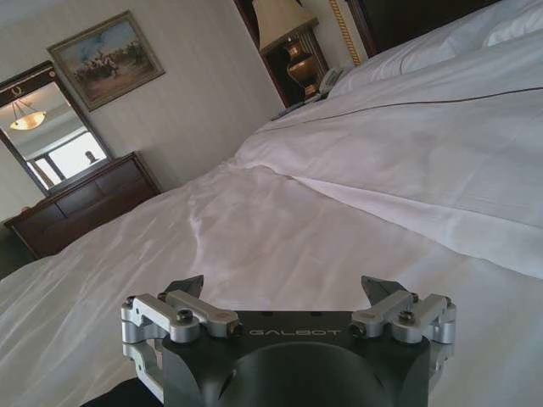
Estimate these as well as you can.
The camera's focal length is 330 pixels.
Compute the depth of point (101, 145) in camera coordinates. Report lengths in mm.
3091 mm, roughly.
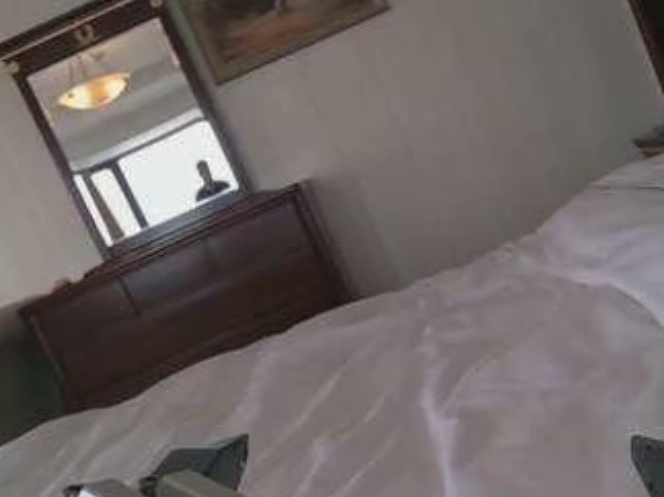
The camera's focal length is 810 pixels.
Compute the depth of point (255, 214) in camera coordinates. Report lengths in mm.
3019 mm, roughly.
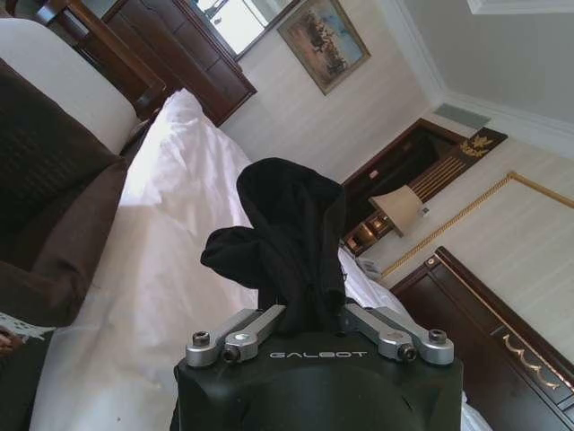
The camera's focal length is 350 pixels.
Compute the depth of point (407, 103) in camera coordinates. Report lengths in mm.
3913 mm, roughly.
